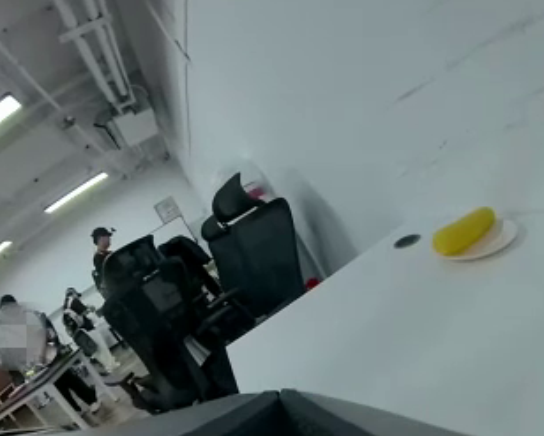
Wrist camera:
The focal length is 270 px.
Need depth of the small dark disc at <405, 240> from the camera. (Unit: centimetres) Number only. 61.7
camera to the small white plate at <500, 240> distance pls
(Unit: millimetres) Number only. 375
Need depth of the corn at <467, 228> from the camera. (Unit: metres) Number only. 0.418
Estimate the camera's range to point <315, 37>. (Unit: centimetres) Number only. 69.9
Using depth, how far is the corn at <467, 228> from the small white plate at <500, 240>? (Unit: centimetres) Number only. 6.4
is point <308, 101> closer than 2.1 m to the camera yes
